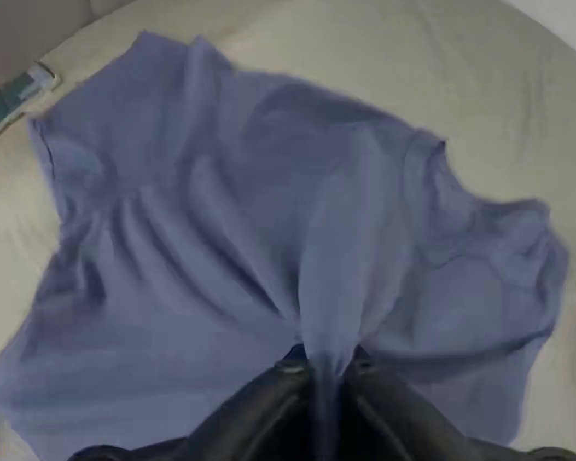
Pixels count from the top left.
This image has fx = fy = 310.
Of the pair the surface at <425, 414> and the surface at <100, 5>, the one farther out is the surface at <100, 5>.
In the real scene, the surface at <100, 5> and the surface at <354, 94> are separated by 37 centimetres, point to point.
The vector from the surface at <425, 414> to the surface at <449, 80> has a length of 35 centimetres.
